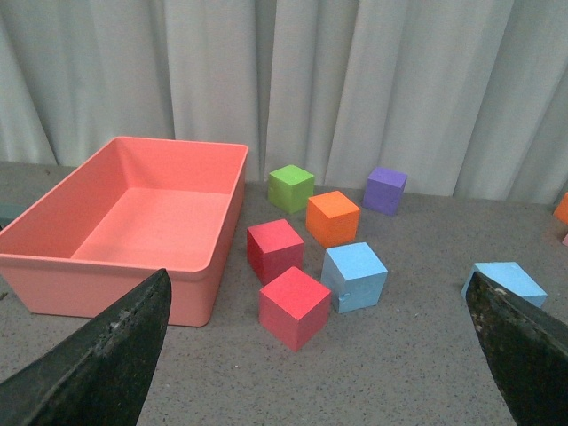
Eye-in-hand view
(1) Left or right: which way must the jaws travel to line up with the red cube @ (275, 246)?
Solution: I'd say left.
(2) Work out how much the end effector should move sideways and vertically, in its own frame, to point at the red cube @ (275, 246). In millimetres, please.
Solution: Go 20 millimetres left and 197 millimetres down.
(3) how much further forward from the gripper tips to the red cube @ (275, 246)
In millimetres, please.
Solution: Approximately 305 millimetres.
